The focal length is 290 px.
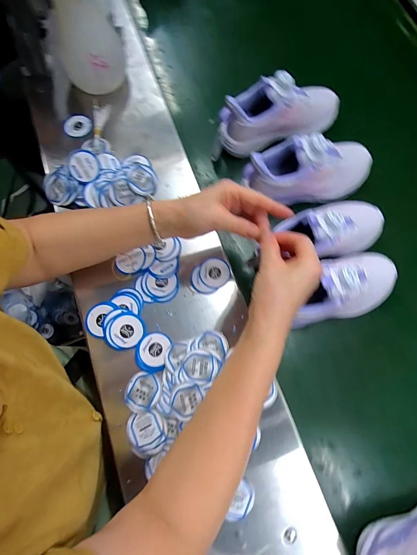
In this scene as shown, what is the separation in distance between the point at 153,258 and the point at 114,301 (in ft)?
0.282

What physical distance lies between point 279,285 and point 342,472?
1.023 feet

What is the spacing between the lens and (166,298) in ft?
1.415

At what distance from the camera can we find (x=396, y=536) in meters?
0.349

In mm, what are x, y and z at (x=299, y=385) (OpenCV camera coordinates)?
(138, 163, 442)

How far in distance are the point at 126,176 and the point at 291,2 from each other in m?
0.691

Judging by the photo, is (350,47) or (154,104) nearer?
(154,104)

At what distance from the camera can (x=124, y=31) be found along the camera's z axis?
1.838ft

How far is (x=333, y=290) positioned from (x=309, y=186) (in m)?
0.181

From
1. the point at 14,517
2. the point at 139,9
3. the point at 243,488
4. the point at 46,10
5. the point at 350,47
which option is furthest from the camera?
the point at 350,47

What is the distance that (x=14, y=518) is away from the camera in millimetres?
204

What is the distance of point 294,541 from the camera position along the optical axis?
1.178 feet

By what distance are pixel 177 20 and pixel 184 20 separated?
14 mm

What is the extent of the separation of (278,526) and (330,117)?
2.060 feet

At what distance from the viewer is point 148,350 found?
0.406 metres

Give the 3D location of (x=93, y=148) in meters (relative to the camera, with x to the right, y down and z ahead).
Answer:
(-0.190, -0.214, 0.476)

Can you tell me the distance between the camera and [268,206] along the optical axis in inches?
13.76

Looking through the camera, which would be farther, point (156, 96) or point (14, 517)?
point (156, 96)

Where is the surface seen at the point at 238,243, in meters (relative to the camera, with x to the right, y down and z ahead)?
(0.050, -0.057, 0.485)

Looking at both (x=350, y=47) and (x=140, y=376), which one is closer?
(x=140, y=376)

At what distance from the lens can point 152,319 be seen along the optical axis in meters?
0.425

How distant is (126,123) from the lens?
515 mm

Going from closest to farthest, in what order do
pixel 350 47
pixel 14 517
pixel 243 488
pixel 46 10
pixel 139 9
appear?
pixel 14 517, pixel 243 488, pixel 46 10, pixel 139 9, pixel 350 47
